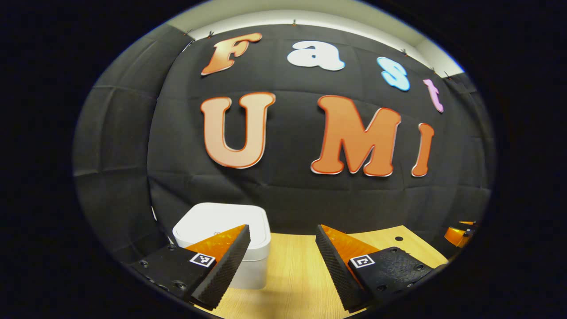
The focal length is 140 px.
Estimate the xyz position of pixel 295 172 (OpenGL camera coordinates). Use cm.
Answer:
(3.4, -3.3, -38.6)

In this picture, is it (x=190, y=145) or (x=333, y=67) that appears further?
(x=190, y=145)

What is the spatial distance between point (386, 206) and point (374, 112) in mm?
393

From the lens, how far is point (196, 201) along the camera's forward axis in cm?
45.3

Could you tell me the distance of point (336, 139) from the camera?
358mm

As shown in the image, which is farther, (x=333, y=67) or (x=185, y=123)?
(x=185, y=123)

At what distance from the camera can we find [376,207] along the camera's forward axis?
41.6cm

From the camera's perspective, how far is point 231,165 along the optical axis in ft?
1.307

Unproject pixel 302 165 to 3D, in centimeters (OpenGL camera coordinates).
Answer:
(5.3, -1.2, -37.9)

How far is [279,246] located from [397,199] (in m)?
0.519

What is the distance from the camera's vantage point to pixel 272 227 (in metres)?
0.455

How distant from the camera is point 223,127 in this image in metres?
0.380

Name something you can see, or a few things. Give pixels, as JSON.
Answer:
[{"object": "white garbage bin", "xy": [227, 217]}]

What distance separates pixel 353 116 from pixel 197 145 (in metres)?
0.489

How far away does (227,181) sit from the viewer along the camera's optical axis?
1.399ft

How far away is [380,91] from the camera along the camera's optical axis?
32.2 centimetres

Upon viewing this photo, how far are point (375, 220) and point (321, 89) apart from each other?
57.4 centimetres
